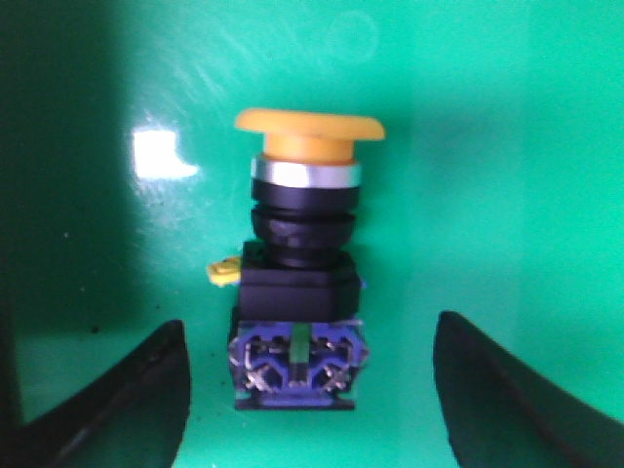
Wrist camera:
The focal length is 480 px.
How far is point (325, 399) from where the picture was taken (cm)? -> 13.1 cm.
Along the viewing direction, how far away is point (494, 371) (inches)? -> 3.4 in.
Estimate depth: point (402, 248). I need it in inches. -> 6.3 in.
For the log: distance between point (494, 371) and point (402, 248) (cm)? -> 7.7 cm.
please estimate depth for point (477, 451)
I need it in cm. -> 9.2 cm.
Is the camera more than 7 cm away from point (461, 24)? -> Yep.
